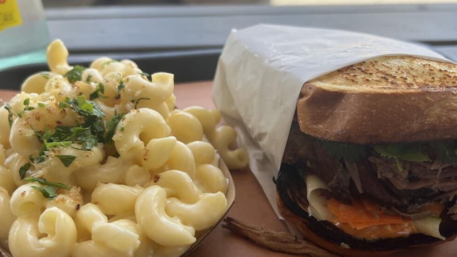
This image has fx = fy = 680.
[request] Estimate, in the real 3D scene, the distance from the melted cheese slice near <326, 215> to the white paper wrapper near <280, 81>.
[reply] Around 7.0 centimetres
